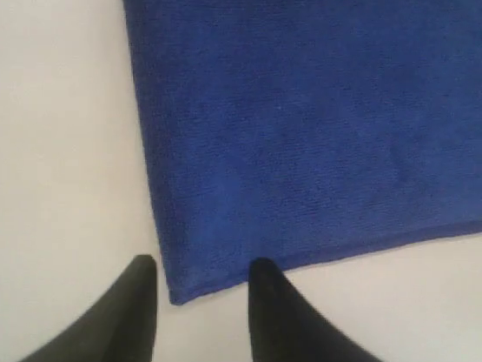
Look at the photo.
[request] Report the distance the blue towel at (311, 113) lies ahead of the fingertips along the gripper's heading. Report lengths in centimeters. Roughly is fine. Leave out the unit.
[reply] 6
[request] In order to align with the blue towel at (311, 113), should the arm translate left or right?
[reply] right
